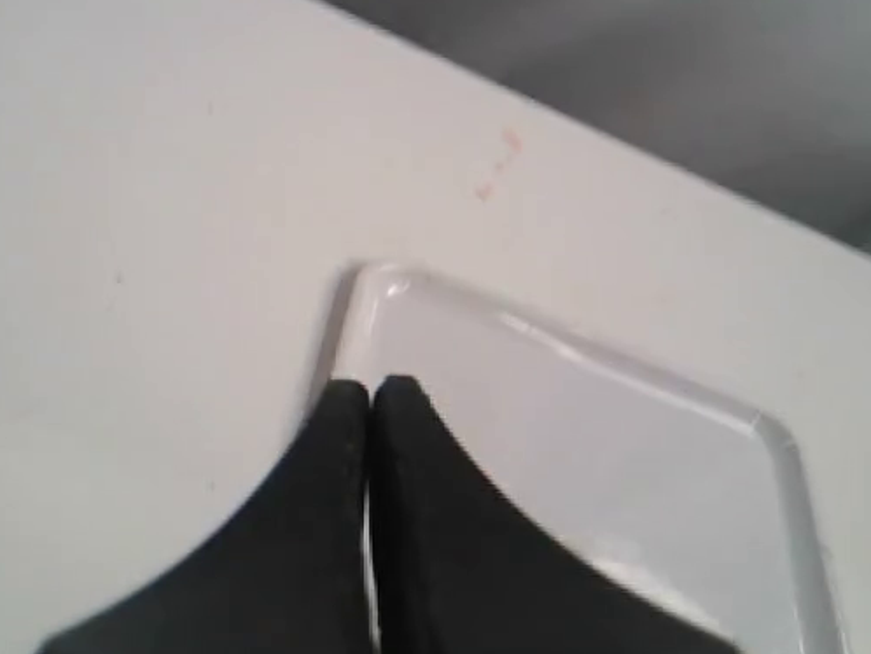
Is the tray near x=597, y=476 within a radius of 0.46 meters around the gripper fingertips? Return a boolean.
True
